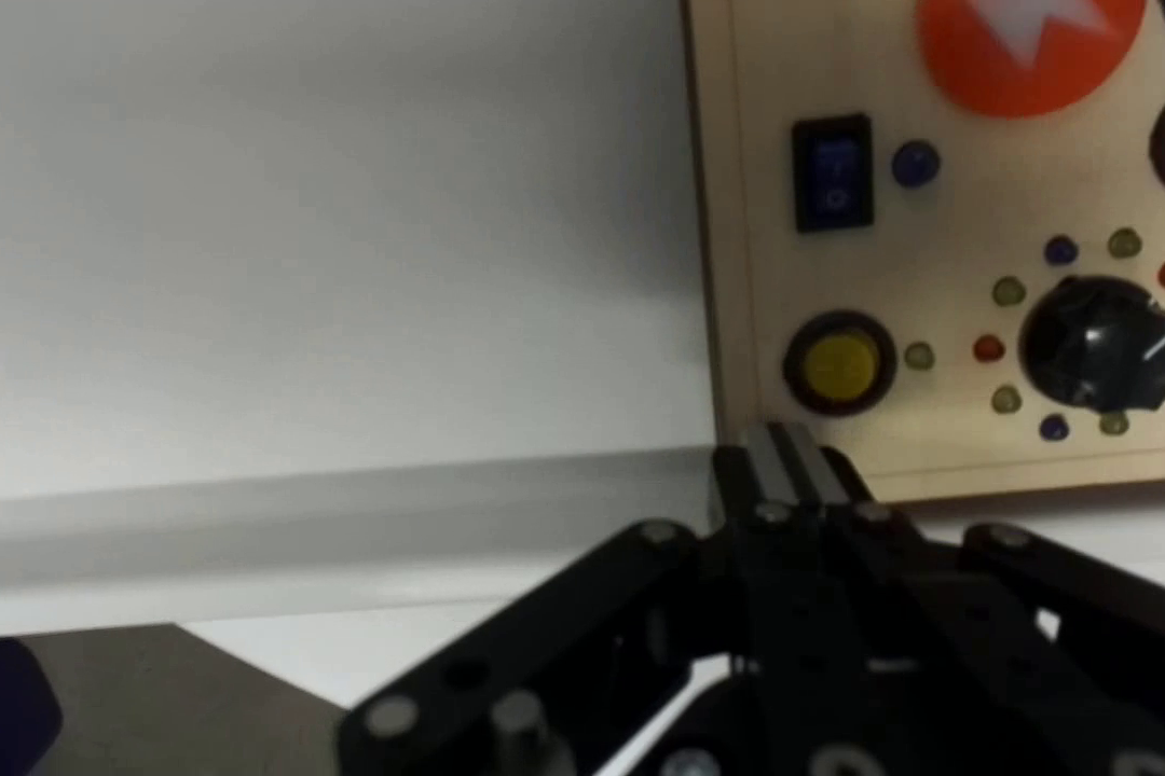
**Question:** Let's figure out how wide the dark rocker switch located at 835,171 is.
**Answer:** Around 15 mm.

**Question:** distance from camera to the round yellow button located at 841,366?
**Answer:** Around 163 mm.

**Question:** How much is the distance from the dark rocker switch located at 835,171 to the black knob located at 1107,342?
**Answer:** Around 61 mm.

